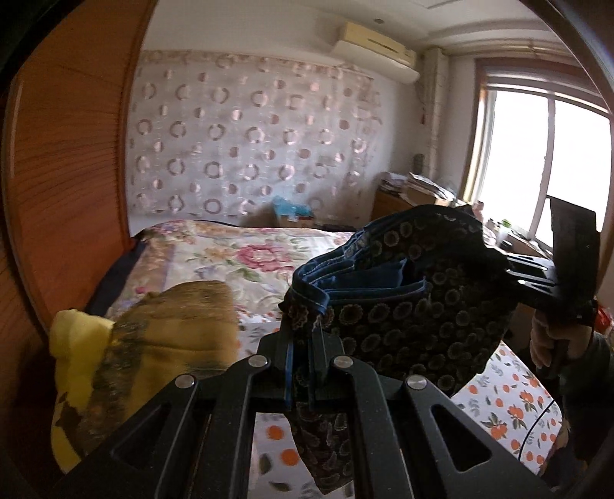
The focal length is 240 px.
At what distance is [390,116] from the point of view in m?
1.80

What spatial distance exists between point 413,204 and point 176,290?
1859 millimetres

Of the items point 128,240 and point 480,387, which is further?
point 128,240

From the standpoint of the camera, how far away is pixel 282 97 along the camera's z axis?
5.078 feet

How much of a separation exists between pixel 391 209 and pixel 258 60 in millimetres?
1706

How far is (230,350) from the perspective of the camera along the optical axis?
0.24 metres

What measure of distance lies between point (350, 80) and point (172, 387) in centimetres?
223.1

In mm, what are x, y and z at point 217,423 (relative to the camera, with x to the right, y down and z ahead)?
(-22, 44, 49)

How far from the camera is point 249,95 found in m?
1.48

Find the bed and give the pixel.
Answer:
(510, 403)

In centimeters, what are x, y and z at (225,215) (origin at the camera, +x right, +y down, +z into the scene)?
(-61.6, -36.0, 188.3)

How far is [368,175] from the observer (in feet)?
6.68

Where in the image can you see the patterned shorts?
(415, 307)

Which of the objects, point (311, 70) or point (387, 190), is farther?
point (387, 190)

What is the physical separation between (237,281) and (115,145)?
0.78 m

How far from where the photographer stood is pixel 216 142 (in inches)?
62.55

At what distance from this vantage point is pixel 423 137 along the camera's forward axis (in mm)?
1808

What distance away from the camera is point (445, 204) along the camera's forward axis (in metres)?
1.59

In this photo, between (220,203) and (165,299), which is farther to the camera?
(220,203)
